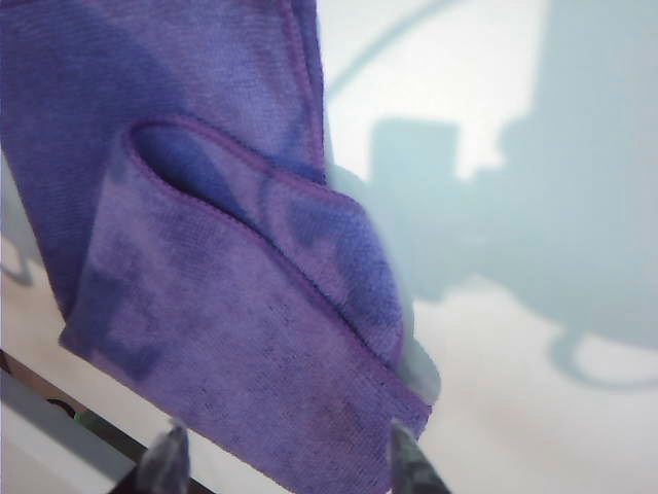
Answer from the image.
> In terms of depth, which comes first from the camera: the surface at (476, 211) or the surface at (72, 208)?
the surface at (476, 211)
> Find out if the cloth located at (207, 288) is farther than 100mm from the camera
yes
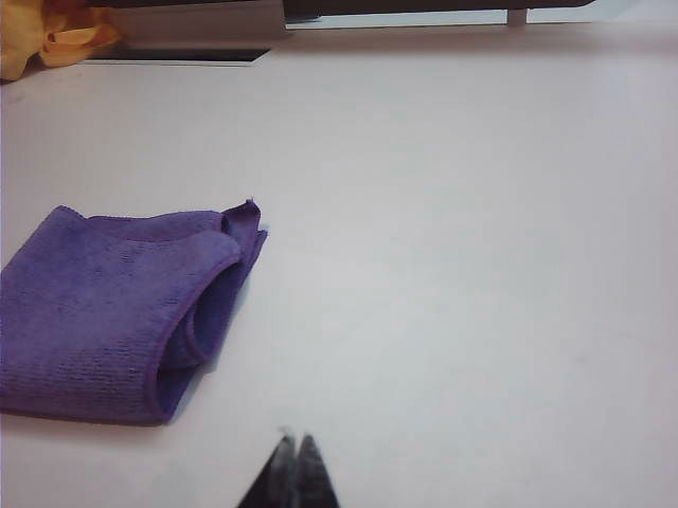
> In terms of depth, which comes first from the camera: the surface at (70, 113) or the purple fuzzy microfiber cloth located at (111, 307)?
the purple fuzzy microfiber cloth located at (111, 307)
> Find out if the surface at (398, 321) is farther than 200mm from the camera
yes
